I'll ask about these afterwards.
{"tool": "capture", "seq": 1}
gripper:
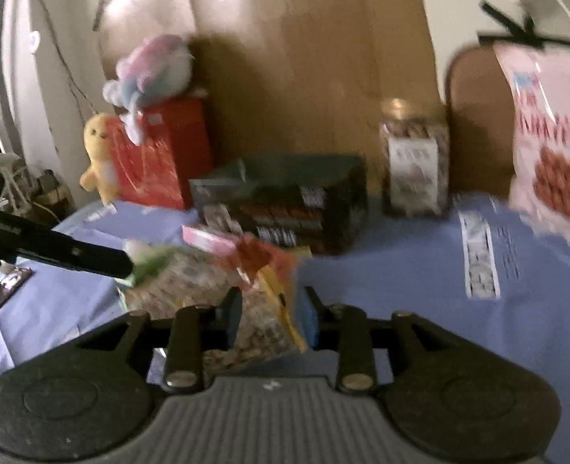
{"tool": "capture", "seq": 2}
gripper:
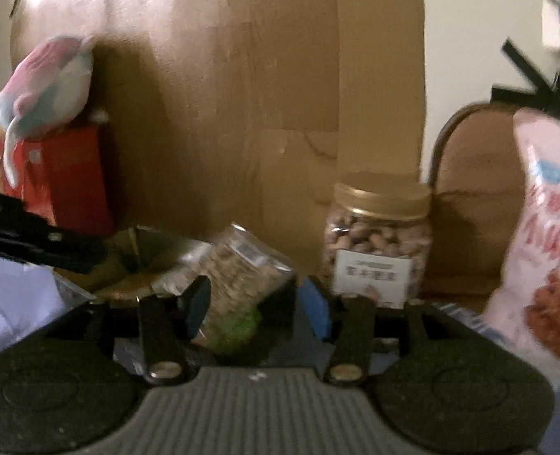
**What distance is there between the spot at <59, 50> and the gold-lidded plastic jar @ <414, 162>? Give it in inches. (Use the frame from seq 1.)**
37.7

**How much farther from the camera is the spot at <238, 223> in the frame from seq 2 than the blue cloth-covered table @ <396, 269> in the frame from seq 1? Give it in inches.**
4.3

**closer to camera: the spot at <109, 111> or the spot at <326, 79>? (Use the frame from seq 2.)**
spot at <326, 79>

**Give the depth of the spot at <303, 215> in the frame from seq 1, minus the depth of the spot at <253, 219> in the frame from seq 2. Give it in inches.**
-2.7

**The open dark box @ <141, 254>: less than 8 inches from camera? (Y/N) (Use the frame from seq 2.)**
N.

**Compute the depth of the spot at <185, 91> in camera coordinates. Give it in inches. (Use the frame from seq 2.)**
12.7

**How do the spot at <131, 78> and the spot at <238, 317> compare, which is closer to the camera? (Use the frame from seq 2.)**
spot at <238, 317>

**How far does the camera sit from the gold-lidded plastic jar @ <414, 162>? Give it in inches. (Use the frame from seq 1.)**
13.0

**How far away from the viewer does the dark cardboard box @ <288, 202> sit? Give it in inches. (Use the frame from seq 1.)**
12.0

